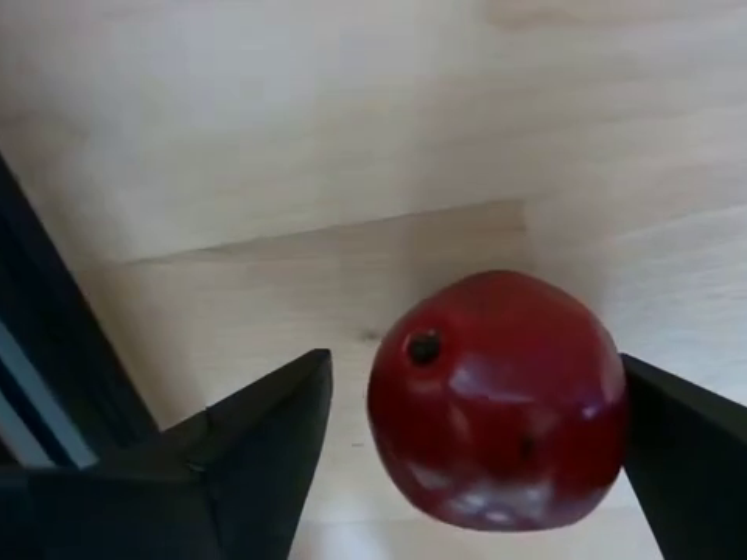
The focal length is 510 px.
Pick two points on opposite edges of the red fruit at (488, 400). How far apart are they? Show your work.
Real span ≈ 4.5 cm
Edge pixels: (368, 400), (626, 400)
Span in the image = 626 − 368 = 258 px
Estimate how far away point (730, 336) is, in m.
0.114
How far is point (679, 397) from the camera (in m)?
0.081
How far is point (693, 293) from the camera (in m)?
0.110
